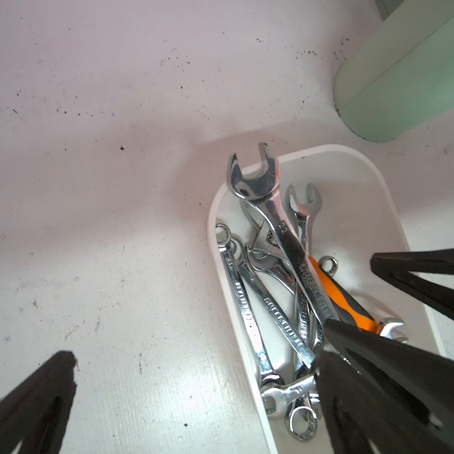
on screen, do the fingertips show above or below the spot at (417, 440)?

Above.

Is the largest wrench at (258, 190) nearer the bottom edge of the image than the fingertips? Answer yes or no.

No.

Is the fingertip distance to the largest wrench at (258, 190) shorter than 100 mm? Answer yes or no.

No.

